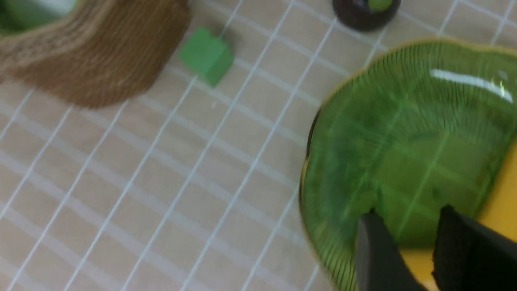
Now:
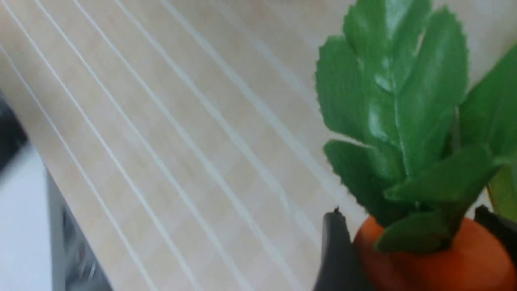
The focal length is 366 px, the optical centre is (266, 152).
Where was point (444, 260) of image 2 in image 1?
moved
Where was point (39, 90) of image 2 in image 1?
out of view
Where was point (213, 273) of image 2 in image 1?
out of view
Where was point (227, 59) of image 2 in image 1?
[63, 188]
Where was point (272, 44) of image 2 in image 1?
[107, 164]
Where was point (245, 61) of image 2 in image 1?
[83, 187]
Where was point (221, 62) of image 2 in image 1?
[57, 193]
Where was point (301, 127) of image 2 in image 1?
[159, 241]
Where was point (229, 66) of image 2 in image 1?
[67, 195]
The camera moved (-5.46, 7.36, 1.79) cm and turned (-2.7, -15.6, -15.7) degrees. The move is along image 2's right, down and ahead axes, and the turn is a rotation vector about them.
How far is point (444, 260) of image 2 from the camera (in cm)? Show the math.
In image 1: it moved, so can't triangulate
Depth by eye ~ 9.0 cm
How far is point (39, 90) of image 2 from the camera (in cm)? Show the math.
In image 1: out of view, so can't triangulate
Depth by eye ~ 45.8 cm
